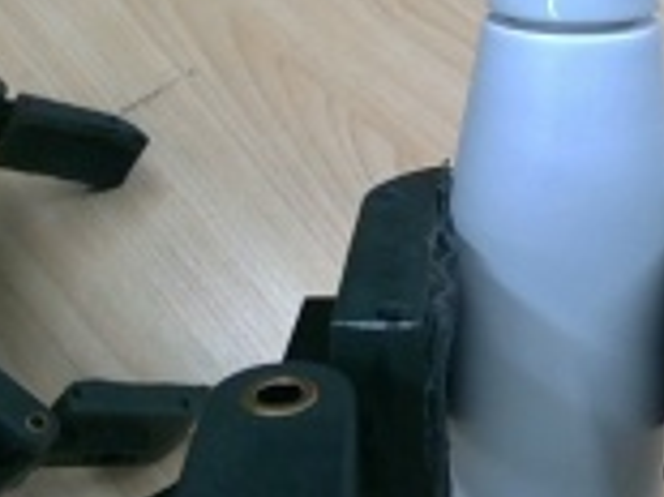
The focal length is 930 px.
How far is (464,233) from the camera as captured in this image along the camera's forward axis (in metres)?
0.090

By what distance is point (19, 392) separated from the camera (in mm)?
217

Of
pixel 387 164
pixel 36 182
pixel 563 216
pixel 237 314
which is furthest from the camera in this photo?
pixel 36 182

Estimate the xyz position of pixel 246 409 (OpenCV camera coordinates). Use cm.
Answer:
(-0.6, 1.2, 7.2)

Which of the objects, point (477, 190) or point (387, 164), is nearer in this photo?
point (477, 190)

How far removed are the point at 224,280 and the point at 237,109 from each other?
6.8 cm

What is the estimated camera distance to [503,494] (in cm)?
9.5

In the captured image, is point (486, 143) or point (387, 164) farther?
point (387, 164)

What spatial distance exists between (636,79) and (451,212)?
2.3 centimetres

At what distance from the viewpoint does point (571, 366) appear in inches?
3.46

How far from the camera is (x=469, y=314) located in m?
0.091

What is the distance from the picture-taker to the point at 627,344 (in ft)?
0.289

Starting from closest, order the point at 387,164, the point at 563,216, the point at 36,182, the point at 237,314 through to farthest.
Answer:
the point at 563,216, the point at 237,314, the point at 387,164, the point at 36,182

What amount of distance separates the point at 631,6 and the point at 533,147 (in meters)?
0.016

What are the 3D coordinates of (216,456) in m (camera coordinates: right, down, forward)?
(-0.008, 0.014, 0.067)

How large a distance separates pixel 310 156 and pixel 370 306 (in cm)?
23.0

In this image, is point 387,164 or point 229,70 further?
point 229,70

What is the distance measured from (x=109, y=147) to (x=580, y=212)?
23.4 cm

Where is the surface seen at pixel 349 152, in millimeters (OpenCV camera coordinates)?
(6, -31, 303)

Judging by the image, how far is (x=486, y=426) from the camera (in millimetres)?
94

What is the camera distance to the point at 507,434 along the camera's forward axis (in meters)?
0.092

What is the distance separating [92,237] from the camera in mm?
304
